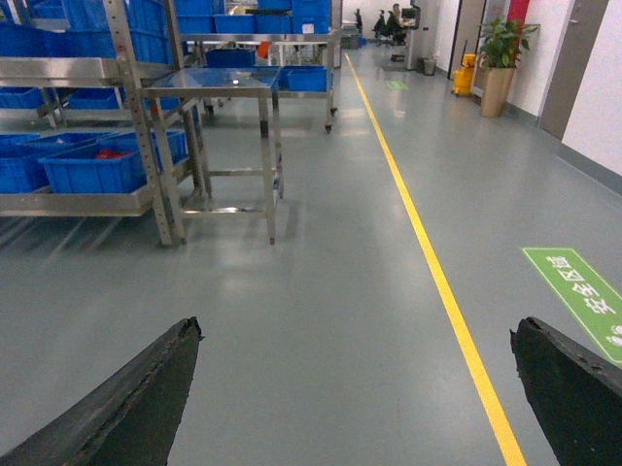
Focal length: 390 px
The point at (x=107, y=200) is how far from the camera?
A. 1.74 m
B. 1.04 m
A.

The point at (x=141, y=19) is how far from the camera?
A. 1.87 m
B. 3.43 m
A.

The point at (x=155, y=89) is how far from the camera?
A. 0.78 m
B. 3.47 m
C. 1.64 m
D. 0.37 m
C.

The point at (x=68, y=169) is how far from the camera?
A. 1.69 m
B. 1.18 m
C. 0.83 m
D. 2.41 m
A.

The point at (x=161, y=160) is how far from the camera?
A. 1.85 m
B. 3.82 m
A.

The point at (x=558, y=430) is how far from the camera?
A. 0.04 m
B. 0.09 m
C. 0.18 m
B.

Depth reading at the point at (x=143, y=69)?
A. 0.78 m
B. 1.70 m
B.

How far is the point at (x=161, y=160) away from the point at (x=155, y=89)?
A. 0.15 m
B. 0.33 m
B.

